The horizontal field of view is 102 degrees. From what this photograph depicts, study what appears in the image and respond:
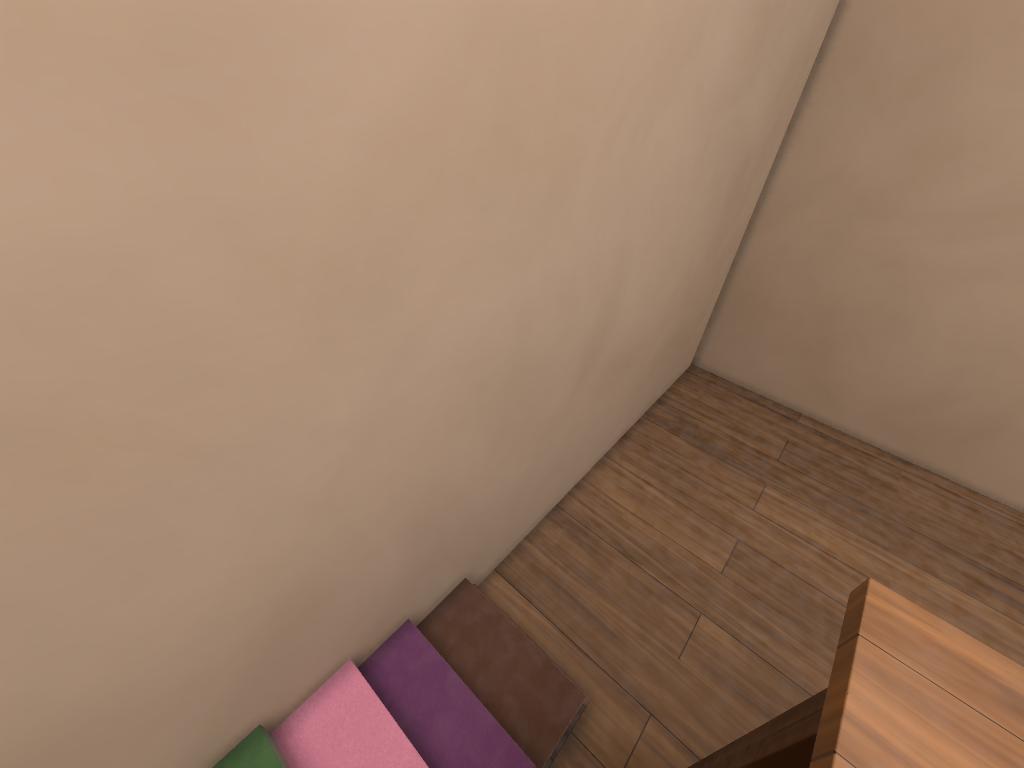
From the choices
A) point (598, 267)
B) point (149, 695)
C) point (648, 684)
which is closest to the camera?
point (149, 695)

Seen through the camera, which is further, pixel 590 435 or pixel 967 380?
pixel 967 380

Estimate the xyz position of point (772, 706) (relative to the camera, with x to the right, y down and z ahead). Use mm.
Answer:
(617, 764, 982)

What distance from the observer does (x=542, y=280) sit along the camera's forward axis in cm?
69.7

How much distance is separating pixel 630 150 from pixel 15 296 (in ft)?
2.54

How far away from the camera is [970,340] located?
1.35 metres

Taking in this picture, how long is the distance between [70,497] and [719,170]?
1350 mm

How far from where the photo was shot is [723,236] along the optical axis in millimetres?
1421

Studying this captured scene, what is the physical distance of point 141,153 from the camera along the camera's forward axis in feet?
0.89

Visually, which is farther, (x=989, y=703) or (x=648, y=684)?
(x=648, y=684)

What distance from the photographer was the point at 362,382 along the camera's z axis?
0.50 metres

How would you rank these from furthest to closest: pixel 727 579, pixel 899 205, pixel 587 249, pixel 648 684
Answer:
pixel 899 205, pixel 727 579, pixel 648 684, pixel 587 249

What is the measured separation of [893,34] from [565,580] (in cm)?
181.1

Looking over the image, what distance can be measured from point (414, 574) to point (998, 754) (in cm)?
78.1

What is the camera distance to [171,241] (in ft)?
0.99

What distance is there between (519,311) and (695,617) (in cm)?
100.1

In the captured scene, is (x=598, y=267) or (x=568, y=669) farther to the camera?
(x=568, y=669)

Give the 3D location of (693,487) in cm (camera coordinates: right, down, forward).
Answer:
(64.2, 36.6, 146.8)

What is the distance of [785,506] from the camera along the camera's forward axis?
142.7cm

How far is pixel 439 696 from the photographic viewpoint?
31.74 inches

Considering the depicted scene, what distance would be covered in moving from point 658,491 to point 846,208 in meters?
1.16

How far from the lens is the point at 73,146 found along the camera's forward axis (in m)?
0.25

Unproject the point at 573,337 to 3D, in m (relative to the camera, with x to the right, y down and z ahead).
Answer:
(0.132, -0.100, 0.890)
